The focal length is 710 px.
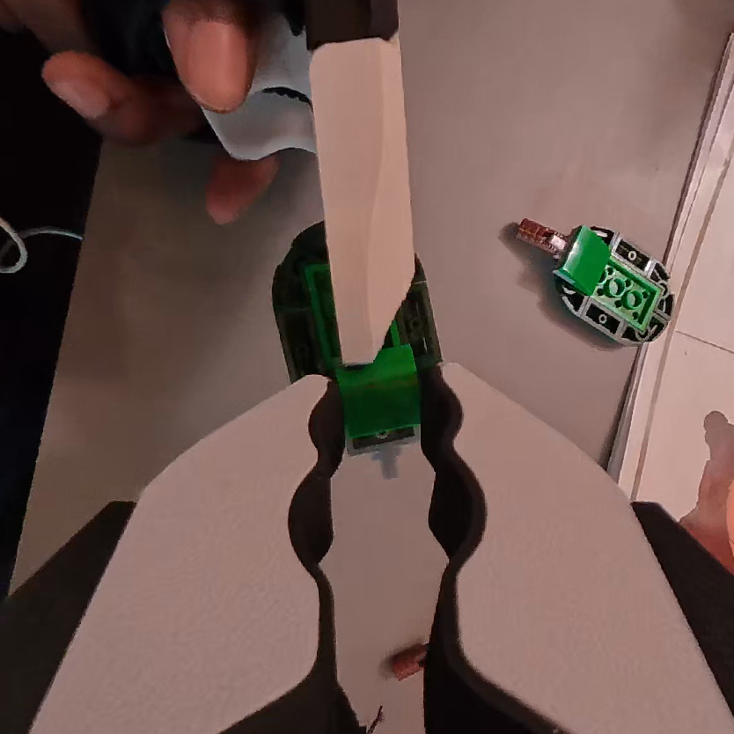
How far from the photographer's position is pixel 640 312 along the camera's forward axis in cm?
24.3

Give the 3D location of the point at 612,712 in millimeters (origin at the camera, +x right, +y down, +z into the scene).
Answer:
(24, 33, 64)

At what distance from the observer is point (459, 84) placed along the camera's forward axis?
0.758 ft

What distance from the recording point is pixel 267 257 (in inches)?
8.60

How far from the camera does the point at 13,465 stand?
29.2cm

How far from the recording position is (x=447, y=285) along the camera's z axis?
0.232 metres

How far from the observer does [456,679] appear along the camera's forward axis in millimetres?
68

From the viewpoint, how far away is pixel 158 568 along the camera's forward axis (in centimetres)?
8.2

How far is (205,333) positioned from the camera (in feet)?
0.704

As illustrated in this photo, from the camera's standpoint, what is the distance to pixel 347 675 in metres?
0.226

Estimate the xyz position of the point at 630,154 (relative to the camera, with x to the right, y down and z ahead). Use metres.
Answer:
(0.090, -0.070, 0.246)
